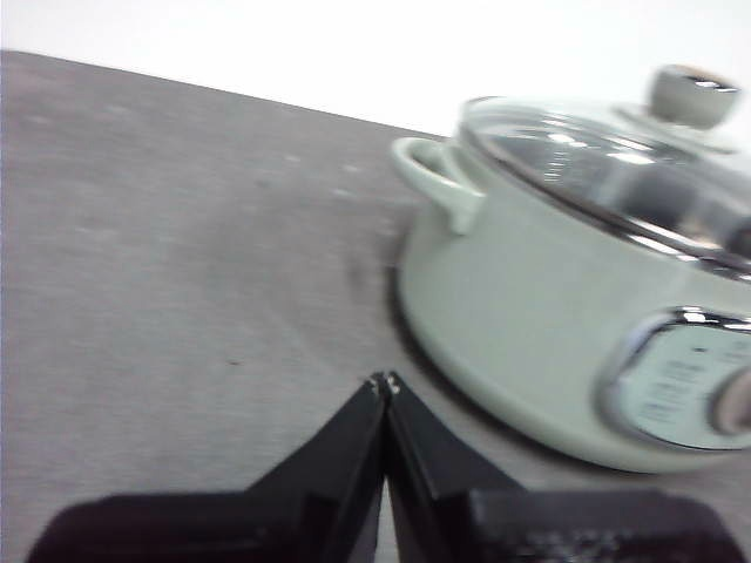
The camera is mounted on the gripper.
Which side of centre, left or right, is the only one the knob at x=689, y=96 is absent from?
Left.

Swiping the knob toward the gripper: right or left, from the camera's view?
Left.

